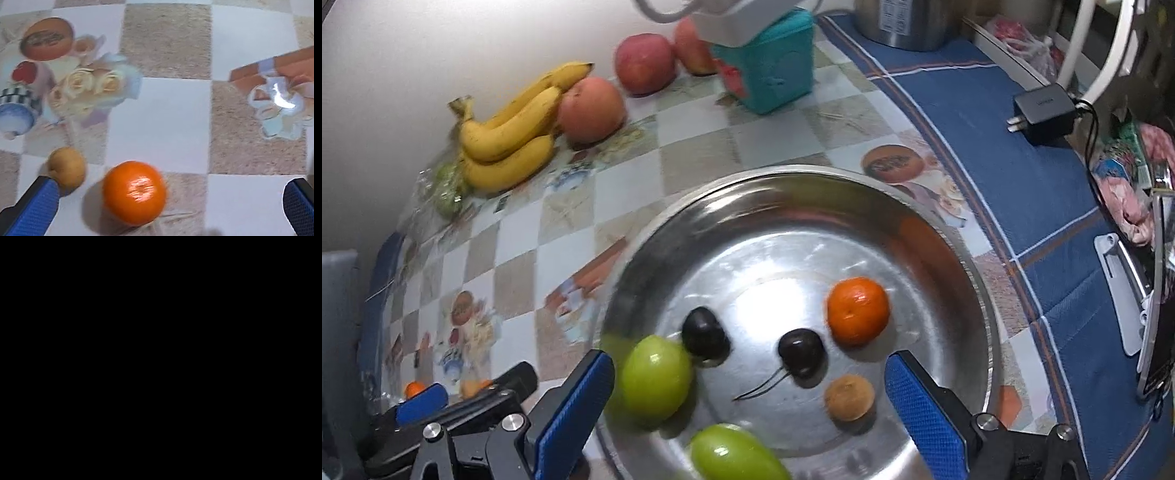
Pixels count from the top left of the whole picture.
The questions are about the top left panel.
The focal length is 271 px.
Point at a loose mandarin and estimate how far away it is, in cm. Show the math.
Pixel: (133, 192)
Edges: (102, 194), (168, 194)
Span in pixels = 168 - 102 = 66 px
Physical span ≈ 3.5 cm
Distance from the camera = focal length · physical span / span in pixels = 271 · 3.5 / 66 = 14.4 cm
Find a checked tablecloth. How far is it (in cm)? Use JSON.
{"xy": [164, 34], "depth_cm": 19.2}
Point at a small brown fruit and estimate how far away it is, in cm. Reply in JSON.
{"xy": [67, 167], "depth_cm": 14.9}
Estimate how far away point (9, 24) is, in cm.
21.0
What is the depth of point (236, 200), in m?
0.156
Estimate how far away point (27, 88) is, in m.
0.189
